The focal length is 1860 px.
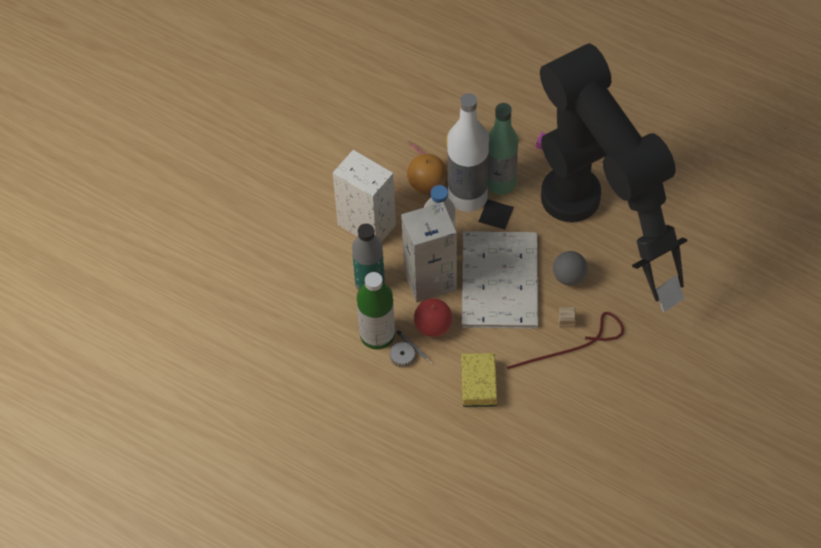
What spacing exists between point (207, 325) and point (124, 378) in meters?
0.181

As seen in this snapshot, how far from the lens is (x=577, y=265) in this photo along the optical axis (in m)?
3.400

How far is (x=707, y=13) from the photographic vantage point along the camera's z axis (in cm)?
378.3

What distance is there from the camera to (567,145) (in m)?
3.354

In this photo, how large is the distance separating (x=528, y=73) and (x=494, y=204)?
1.066 ft

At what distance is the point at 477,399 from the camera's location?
3.293 metres

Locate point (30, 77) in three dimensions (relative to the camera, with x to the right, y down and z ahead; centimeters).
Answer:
(-76.4, -39.5, 373.3)

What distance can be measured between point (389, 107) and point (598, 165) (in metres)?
0.430

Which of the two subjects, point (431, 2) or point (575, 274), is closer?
point (575, 274)

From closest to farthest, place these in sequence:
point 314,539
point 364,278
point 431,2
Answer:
point 314,539, point 364,278, point 431,2

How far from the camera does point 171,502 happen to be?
3.233 meters

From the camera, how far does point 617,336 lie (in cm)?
338.2

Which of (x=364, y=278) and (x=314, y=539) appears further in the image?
(x=364, y=278)

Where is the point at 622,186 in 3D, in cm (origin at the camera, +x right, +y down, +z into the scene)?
(36.6, -15.2, 321.2)

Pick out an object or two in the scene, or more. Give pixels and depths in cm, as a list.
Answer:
- tile (670, 294): 333.0 cm

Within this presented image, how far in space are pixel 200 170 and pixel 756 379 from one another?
44.58 inches

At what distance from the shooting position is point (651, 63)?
3.718 metres

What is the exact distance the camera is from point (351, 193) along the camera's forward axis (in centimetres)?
339.7
